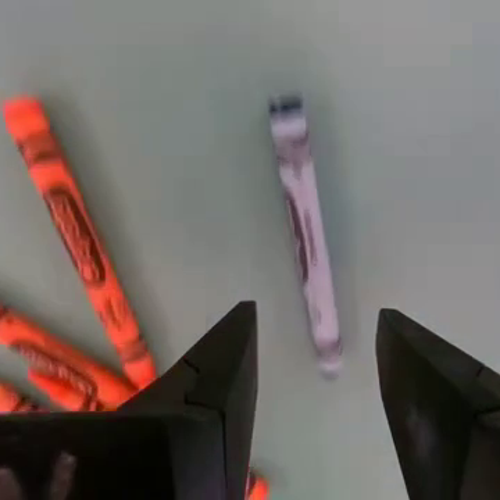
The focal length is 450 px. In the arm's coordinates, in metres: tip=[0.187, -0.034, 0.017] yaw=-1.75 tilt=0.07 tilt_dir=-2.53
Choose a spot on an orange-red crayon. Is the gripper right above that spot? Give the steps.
Orange-red crayon: at (27, 120)
Going straight down, the gripper lands at: (313, 302)
Offset right in the image ≈ -0.066 m
Offset up in the image ≈ 0.047 m
Image right, in the arm's axes = (cos(yaw), sin(yaw)) = (cos(-1.75), sin(-1.75)) = (-0.178, -0.984)
Image up, in the arm's axes = (-sin(yaw), cos(yaw)) = (0.984, -0.178)
Move = offset right × image right + offset up × image up = -0.066 × (-0.178, -0.984) + 0.047 × (0.984, -0.178) = (0.058, 0.057) m
Goal = tip + move = (0.187, -0.034) + (0.058, 0.057) = (0.245, 0.023) m
Length of the move = √(0.058² + 0.057²) = 0.081 m
Lined up (within 0.02 m)? 0.081 ≥ 0.02, so no
